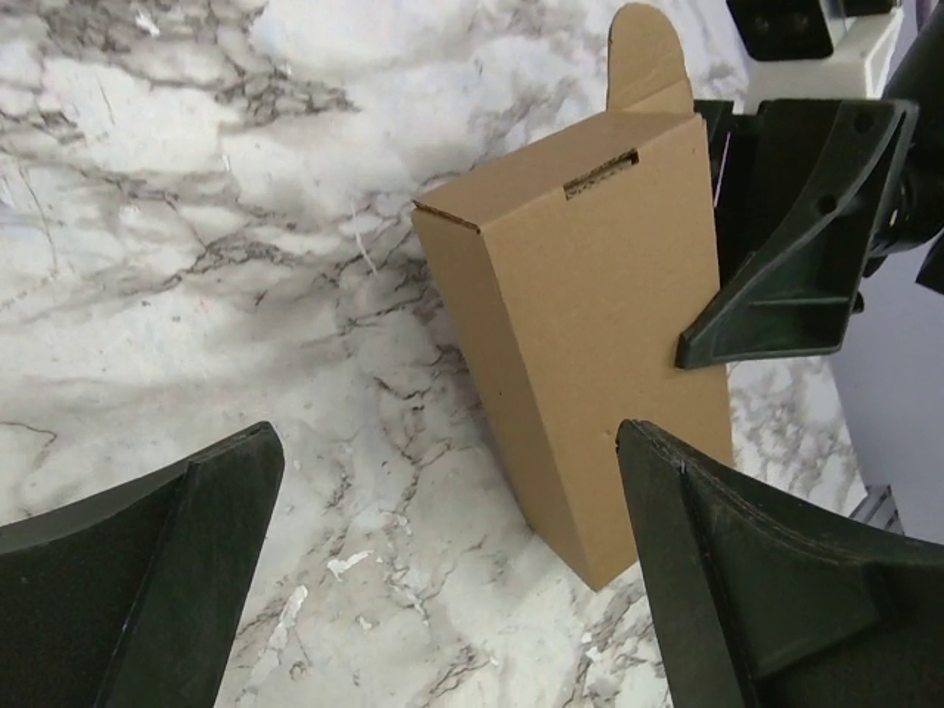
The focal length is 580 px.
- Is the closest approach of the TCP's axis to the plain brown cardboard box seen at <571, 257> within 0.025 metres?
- No.
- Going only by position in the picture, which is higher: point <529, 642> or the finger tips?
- In the picture, the finger tips appear higher than point <529, 642>.
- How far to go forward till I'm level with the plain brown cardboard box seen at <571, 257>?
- Something like 2.5 inches.
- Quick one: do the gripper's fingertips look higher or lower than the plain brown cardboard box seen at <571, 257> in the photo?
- The gripper's fingertips are lower in the photo.
